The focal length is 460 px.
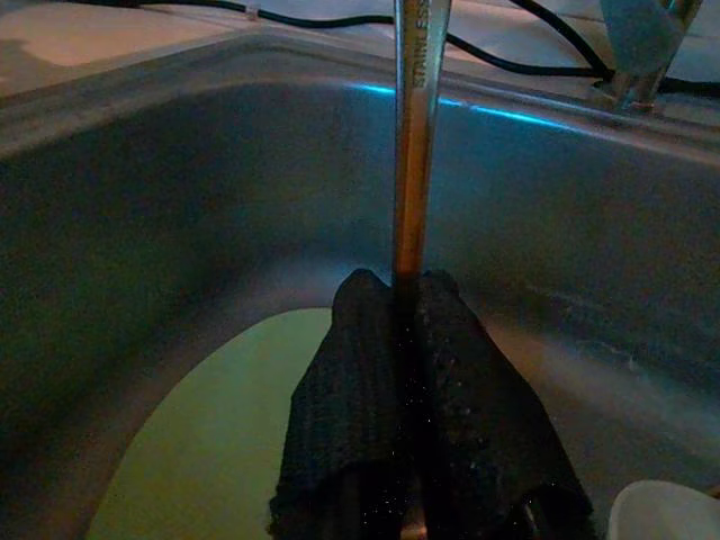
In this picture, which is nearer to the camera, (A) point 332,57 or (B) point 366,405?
(B) point 366,405

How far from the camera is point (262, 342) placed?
1.044ft

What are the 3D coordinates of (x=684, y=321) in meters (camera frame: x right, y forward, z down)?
(0.203, 0.281, 0.035)

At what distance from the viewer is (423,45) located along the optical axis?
0.233ft

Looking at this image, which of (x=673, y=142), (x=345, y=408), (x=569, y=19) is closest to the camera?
(x=345, y=408)

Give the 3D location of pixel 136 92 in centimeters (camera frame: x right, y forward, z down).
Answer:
(-12.2, 24.7, -9.5)

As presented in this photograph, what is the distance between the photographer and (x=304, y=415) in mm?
61

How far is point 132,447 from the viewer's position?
0.252 meters

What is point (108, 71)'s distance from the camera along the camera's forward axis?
9.92 inches

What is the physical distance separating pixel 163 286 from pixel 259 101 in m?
0.131

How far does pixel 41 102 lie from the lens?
21.4 cm

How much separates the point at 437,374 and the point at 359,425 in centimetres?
1.5

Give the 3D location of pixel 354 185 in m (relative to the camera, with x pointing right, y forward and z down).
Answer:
(-0.003, 0.320, -0.057)

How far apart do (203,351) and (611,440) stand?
0.273 meters

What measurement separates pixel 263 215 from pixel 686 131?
0.267m

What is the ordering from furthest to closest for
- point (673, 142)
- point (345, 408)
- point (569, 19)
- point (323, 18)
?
point (323, 18) > point (569, 19) > point (673, 142) > point (345, 408)

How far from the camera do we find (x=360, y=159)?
0.309 metres

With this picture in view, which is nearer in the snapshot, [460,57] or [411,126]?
[411,126]

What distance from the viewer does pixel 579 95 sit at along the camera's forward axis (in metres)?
0.285

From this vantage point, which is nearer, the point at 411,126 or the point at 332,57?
the point at 411,126

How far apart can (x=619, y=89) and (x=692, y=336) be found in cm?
16.0

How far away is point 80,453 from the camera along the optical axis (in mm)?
240

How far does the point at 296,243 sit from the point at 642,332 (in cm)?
24.8
